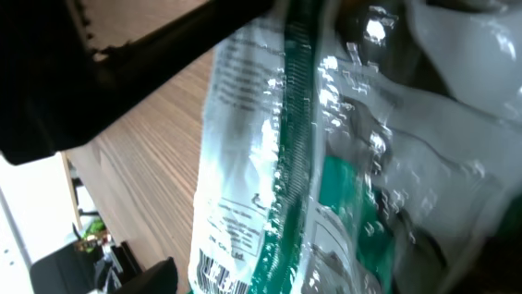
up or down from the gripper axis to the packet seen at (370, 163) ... up
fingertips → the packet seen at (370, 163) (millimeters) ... 43
